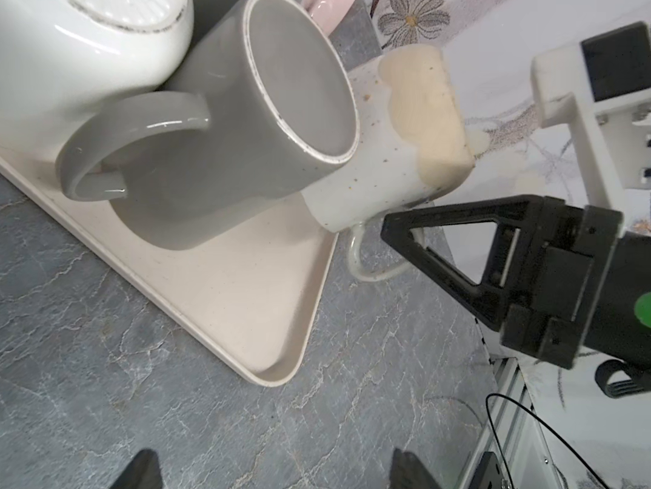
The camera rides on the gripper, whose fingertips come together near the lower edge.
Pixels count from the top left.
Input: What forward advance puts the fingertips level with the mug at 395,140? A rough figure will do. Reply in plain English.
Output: Depth-wise, along the approach, the mug at 395,140 lies in front of the fingers by 16 cm.
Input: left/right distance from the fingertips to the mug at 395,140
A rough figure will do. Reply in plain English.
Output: The lateral offset of the mug at 395,140 from the gripper fingertips is 7 cm to the right.
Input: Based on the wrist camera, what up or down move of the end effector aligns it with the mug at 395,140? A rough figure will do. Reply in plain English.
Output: In tool coordinates, the vertical delta from the gripper's pointing axis to the mug at 395,140 is 3 cm up.
